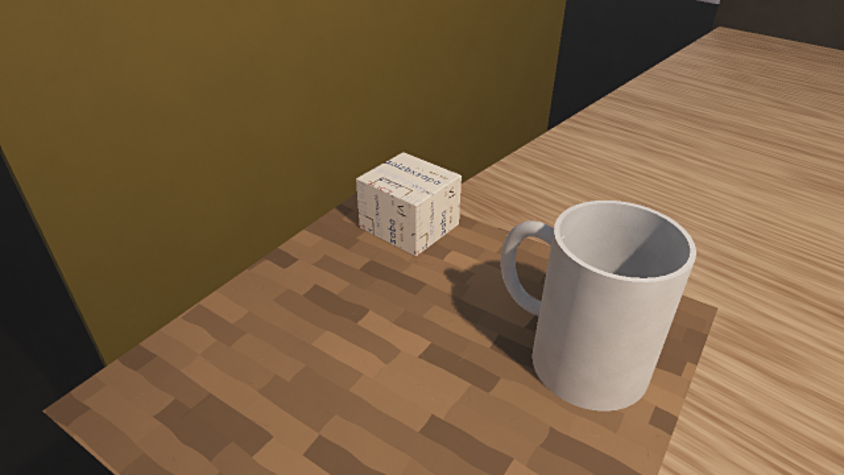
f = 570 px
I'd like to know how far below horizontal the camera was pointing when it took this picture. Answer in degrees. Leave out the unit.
36
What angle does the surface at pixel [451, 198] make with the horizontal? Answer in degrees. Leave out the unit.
90
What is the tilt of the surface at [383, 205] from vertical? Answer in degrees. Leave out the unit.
0
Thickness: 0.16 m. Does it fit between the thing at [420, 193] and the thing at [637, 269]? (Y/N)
N
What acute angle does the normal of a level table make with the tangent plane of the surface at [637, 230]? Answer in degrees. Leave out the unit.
0
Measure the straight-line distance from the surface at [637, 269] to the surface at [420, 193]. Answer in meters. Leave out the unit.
0.17
